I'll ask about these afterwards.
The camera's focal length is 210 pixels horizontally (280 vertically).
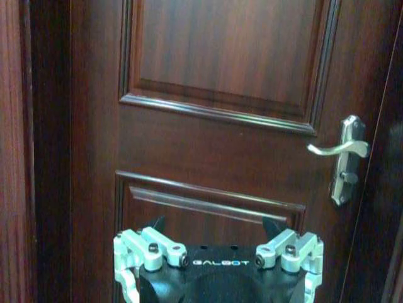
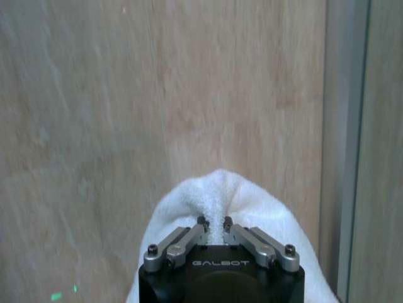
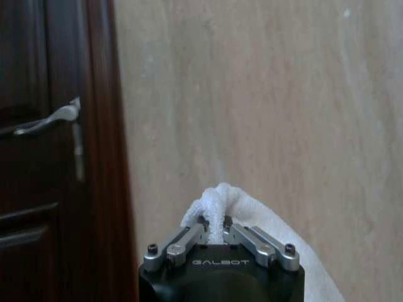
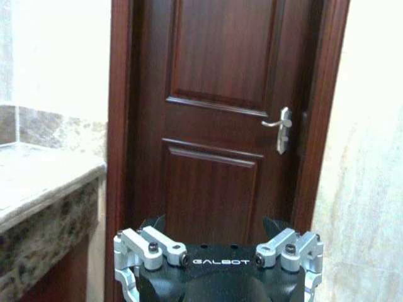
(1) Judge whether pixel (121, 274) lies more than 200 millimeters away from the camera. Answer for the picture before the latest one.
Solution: Yes.
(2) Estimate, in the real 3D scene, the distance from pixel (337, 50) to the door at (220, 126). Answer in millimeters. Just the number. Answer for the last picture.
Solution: 475
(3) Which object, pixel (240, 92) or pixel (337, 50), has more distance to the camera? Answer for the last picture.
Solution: pixel (240, 92)
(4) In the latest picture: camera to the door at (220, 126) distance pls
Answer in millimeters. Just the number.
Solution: 900
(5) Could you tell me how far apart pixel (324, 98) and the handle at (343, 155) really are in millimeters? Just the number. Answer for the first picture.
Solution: 100
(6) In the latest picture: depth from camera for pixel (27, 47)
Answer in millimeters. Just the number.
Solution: 860
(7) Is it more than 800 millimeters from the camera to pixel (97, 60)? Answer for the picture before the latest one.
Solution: No.
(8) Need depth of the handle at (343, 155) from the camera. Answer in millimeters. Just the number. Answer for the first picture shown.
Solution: 440
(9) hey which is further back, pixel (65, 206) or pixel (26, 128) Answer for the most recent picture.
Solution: pixel (26, 128)
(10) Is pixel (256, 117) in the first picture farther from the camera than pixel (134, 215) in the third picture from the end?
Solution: Yes.
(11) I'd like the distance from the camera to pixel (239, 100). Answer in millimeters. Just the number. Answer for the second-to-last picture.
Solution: 345
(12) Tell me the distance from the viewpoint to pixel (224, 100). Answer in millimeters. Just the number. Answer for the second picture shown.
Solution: 278
